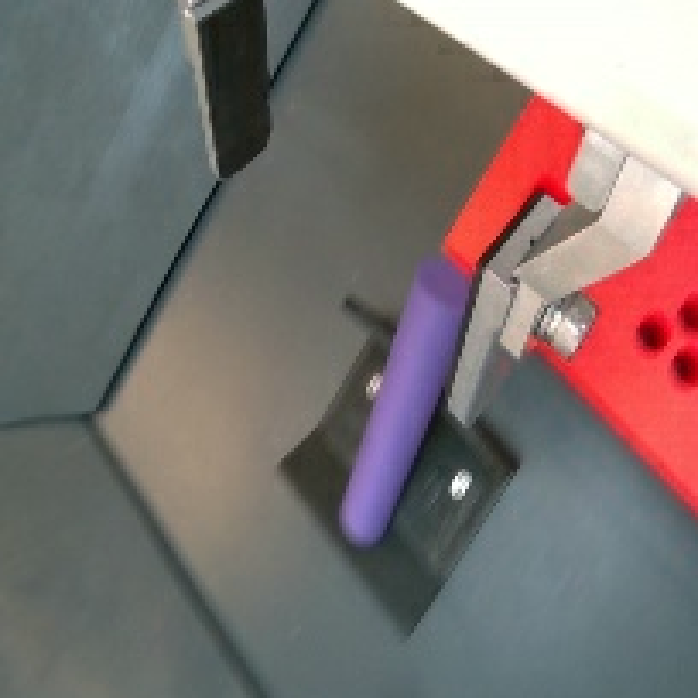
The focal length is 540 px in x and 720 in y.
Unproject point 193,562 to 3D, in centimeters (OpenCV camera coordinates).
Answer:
(-12.8, 13.1, 42.9)

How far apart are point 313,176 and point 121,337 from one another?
19.8 cm

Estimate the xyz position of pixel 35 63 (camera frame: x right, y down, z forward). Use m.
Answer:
(-0.234, -0.161, 0.385)

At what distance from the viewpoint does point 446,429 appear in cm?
35.9

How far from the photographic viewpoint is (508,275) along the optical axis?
0.115 m

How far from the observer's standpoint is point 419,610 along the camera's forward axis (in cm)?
33.8

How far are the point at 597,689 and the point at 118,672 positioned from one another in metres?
0.325

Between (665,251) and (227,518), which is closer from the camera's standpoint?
(665,251)

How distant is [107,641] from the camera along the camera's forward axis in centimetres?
38.9

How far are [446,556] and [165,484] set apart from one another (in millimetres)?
237

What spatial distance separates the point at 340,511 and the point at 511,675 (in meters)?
0.133

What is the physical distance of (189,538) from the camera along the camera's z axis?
0.431 meters

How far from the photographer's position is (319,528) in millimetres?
393

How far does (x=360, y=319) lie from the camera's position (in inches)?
12.74

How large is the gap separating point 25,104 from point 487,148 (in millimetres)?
343

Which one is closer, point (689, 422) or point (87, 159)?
point (689, 422)

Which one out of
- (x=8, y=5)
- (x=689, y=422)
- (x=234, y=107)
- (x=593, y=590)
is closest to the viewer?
(x=234, y=107)

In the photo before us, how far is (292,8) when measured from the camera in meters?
0.417

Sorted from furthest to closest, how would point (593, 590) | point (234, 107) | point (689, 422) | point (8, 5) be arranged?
point (8, 5)
point (593, 590)
point (689, 422)
point (234, 107)

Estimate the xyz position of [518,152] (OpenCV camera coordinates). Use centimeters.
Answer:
(9.8, -8.6, 31.5)

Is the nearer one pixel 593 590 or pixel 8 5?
pixel 593 590

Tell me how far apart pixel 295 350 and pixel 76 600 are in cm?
22.4

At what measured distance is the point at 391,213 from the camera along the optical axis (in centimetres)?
39.2
